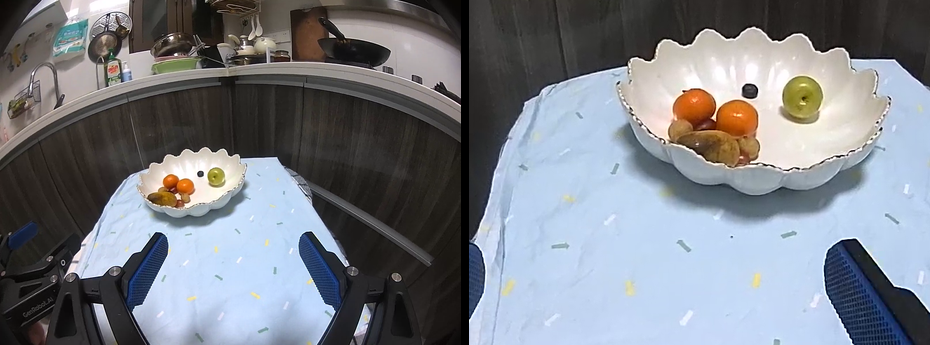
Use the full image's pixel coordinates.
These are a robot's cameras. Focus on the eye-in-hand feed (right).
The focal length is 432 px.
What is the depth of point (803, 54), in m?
0.522
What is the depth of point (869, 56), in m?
0.672
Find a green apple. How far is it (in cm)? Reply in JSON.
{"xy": [802, 98], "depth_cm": 45.7}
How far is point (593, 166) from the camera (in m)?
0.436
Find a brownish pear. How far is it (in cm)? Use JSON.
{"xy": [713, 145], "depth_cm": 35.5}
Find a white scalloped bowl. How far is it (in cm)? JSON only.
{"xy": [835, 168], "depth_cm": 33.6}
